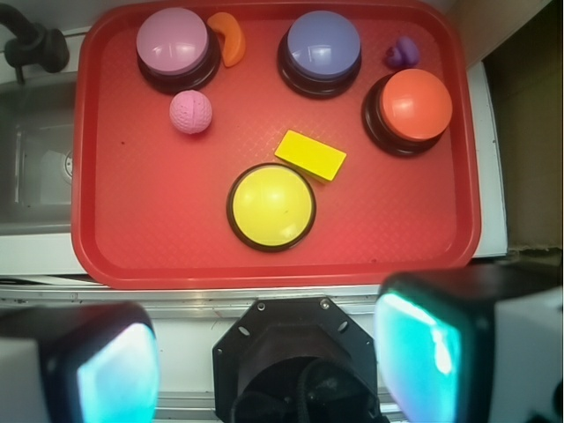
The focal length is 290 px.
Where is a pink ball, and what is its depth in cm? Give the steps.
Pixel: (191, 111)
Edges: (190, 90), (190, 134)
Span in the image = 134 − 90 = 44 px
True span ≈ 4.2 cm
Depth = focal length × true span / span in the image = 290 × 4.2 / 44 = 27.7 cm
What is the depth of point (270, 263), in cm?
29.3
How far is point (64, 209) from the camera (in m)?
0.294
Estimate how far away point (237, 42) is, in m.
0.286
